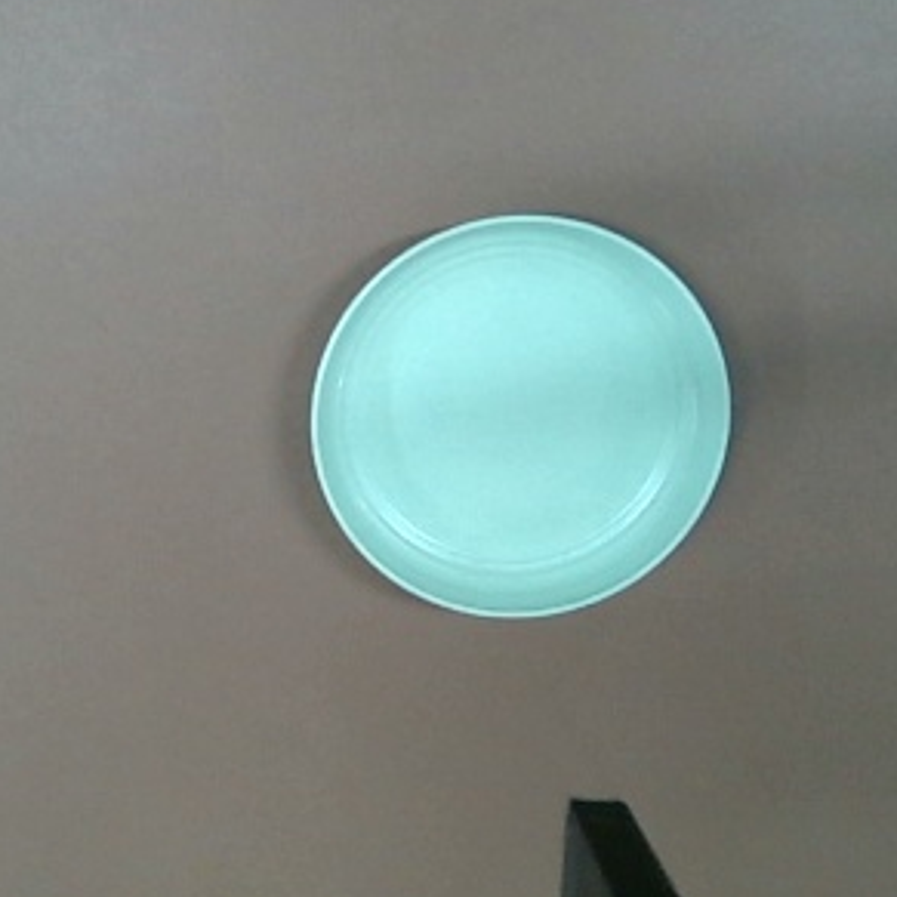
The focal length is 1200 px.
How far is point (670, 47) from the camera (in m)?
0.555
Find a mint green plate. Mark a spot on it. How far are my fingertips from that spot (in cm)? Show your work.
Where the fingertips would meet: at (215, 859), depth ~ 16.4 cm
Mint green plate: at (522, 420), depth ~ 59.3 cm
Ahead = object depth - fingertip depth = 59.3 - 16.4 = 42.9 cm
Right of the fingertips ~ 12.5 cm
Down from the fingertips ~ -5.6 cm
Total distance = sqrt(ahead**2 + right**2 + down**2) = sqrt(42.9**2 + 12.5**2 + (-5.6)**2) = 45.0 cm
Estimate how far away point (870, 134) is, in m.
0.562
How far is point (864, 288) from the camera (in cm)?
57.9
